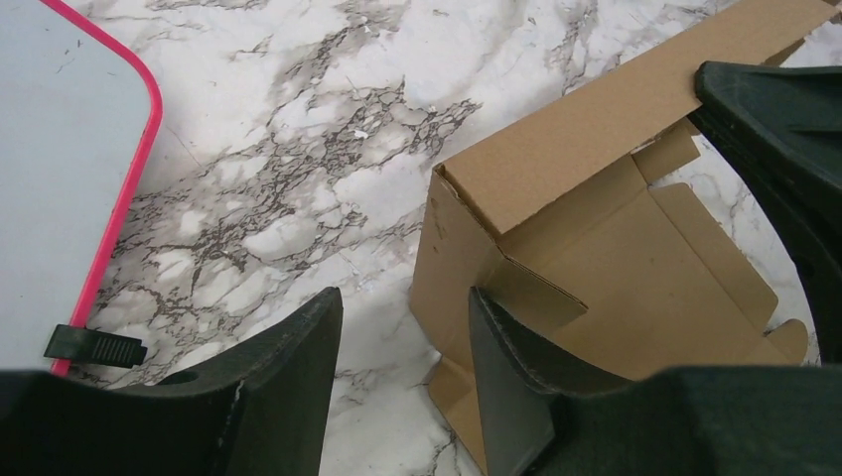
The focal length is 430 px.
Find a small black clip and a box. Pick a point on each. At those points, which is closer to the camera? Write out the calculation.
Small black clip: at (85, 346), depth ≈ 17.2 cm
Box: at (601, 253), depth ≈ 28.6 cm
Depths: 17.2 < 28.6
Closer: small black clip
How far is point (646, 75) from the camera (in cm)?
15.8
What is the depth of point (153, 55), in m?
0.255
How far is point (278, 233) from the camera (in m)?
0.241
